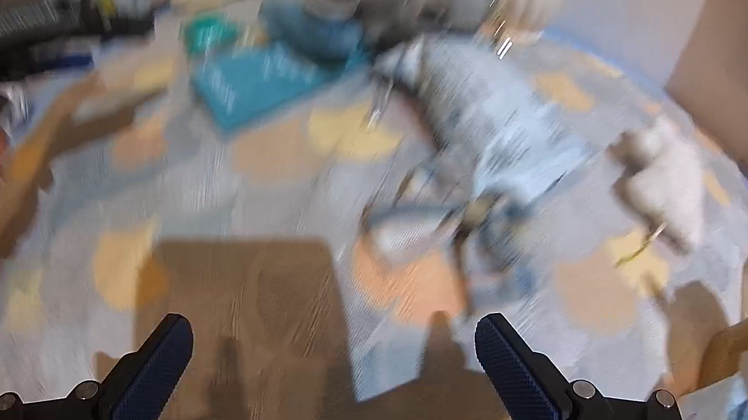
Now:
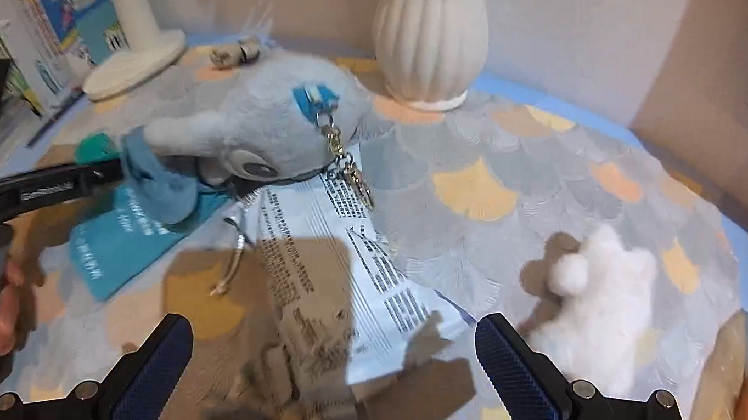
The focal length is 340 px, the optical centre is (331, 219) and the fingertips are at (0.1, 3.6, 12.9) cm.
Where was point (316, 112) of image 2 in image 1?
out of view
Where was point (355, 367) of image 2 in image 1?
[524, 167]
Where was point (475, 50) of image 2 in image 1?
out of view
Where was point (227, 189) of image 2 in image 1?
[374, 47]
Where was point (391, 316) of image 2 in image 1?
[542, 133]
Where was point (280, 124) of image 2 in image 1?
out of view
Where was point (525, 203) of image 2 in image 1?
[601, 105]
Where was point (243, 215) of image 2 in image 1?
[402, 56]
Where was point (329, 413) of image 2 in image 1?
[511, 199]
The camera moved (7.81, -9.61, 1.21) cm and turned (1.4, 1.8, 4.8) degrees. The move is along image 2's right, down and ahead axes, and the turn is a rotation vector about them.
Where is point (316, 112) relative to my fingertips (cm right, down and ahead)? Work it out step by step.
Same point in image 1: out of view, so can't triangulate
Depth by eye ≈ 13.2 cm
Right of the camera = (x − centre x) × depth / focal length = (316 − 331) × 13.2 / 340 = -0.6 cm
Down from the camera = (y − centre y) × depth / focal length = (112 − 219) × 13.2 / 340 = -4.2 cm
Offset = (right, down, depth) − fingertips = (-0.6, -4.2, 13.2) − (0.1, 3.6, 12.9) = (-0.7, -7.8, 0.3) cm
Between the fingers? no
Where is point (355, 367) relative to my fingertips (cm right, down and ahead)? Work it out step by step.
Same point in image 1: (524, 167)
Lens distortion: too large to triangulate
Depth by eye ≈ 14.3 cm
Right of the camera ≈ 1.1 cm
Down from the camera ≈ 6.7 cm
Offset = (right, down, depth) − fingertips = (1.1, 6.7, 14.3) − (0.1, 3.6, 12.9) = (1.0, 3.1, 1.4) cm
Between the fingers? no
